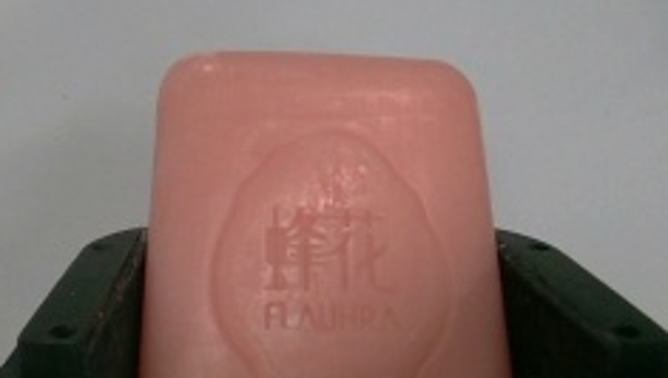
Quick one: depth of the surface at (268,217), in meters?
Approx. 0.077m
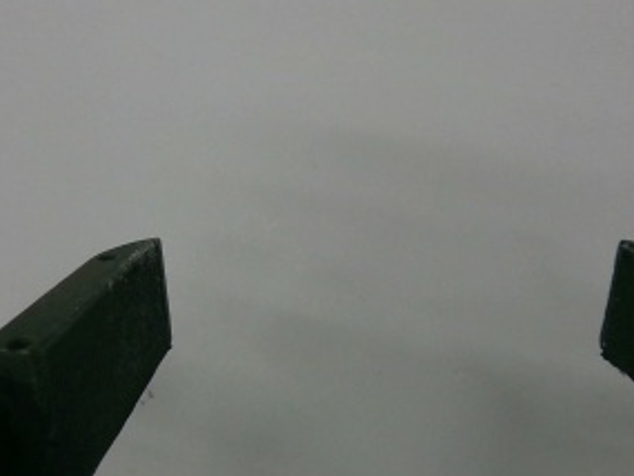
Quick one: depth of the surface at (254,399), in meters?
Approx. 0.115m
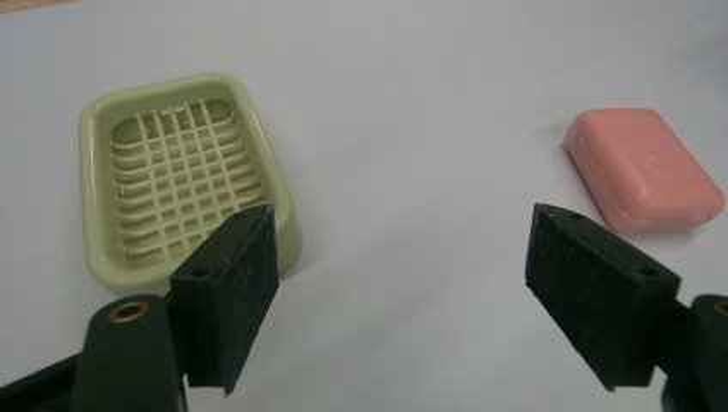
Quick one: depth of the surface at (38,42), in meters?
Approx. 0.270m
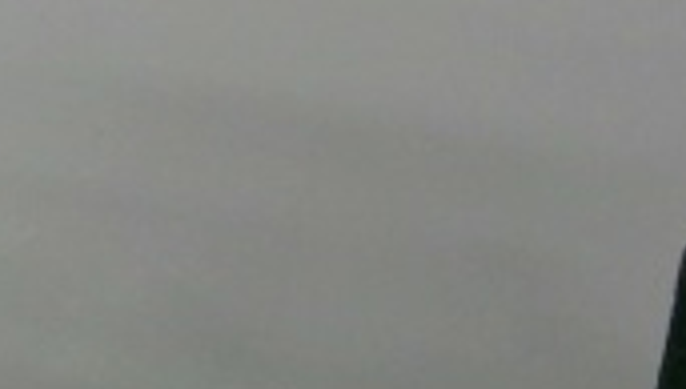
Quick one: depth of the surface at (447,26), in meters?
Approx. 0.187m
